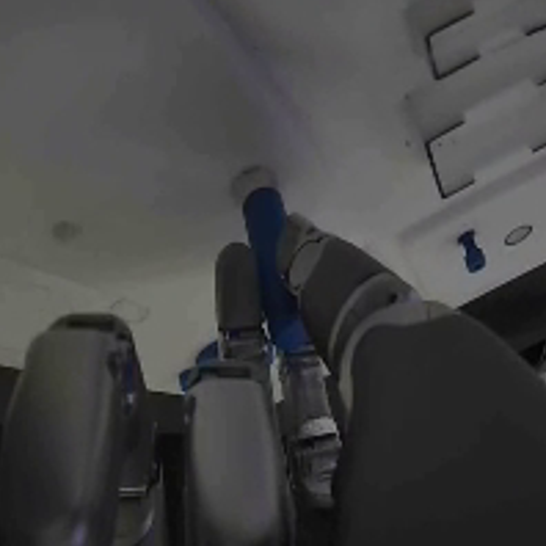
Prompt: i need the depth for the surface at (238, 119)
Response: ~123 millimetres

Prompt: i need the depth for the surface at (326, 28)
Response: ~115 millimetres

Prompt: i need the depth for the surface at (384, 183)
Response: ~179 millimetres

